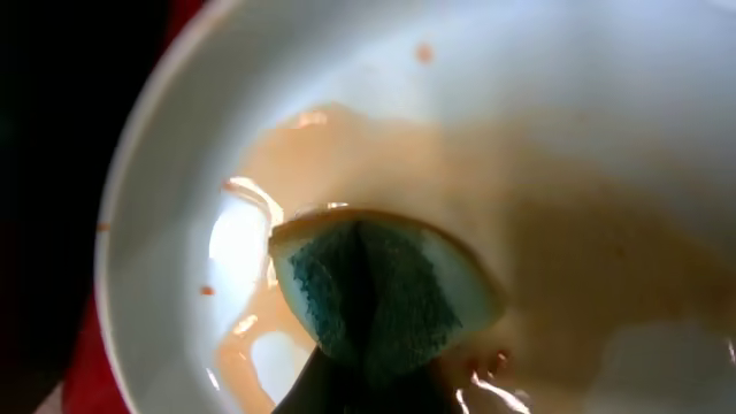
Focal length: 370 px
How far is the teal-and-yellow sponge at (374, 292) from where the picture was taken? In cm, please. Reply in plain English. Close to 8.2 centimeters.
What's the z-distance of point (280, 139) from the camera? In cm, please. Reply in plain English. About 8.8 centimeters from the camera.
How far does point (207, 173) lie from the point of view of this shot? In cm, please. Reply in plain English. Its depth is about 9.1 centimeters.
